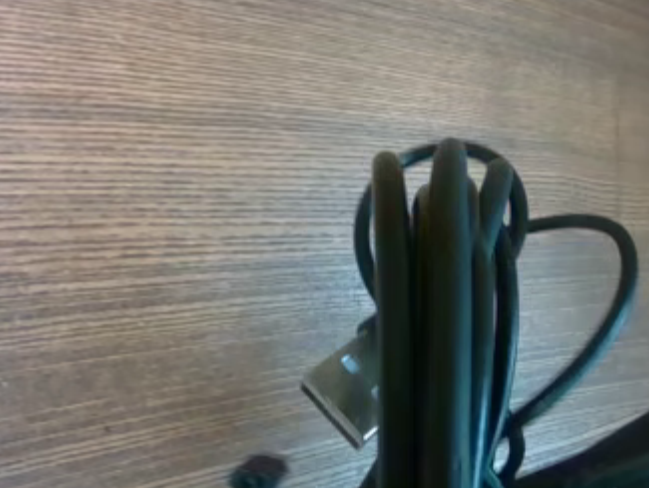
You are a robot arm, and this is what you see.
Q1. Range to the point at column 506, row 41? Measure in cm. No need to be exact. Write numbers in words.
A1. Thirty-four centimetres

Q2. The point at column 150, row 73 is it farther from camera than the point at column 418, row 291? Answer yes or no.
A2. Yes

Q3. Out of the point at column 190, row 373 and the point at column 590, row 67, which is closer in?
A3. The point at column 190, row 373

Q4. How far back from the lens is the point at column 278, row 265? Measure in cm. No need to be exact. Write numbers in words.
A4. Twenty-seven centimetres

Q5. If I'm looking through this camera, how far away is the point at column 328, row 77? Measure in cm. No need to be exact. Write numbers in words.
A5. Twenty-nine centimetres

